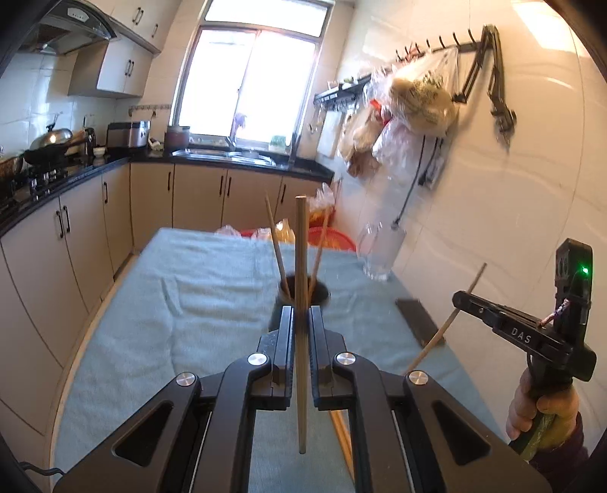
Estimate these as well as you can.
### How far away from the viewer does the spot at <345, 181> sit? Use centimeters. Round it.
~137 cm.

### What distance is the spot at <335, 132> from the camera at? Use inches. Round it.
~60 in.

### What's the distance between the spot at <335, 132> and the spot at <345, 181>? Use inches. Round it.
~18 in.

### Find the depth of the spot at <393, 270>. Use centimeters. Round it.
~86 cm.

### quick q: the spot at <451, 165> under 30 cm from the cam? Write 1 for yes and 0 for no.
0

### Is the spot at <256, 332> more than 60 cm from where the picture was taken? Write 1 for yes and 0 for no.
0

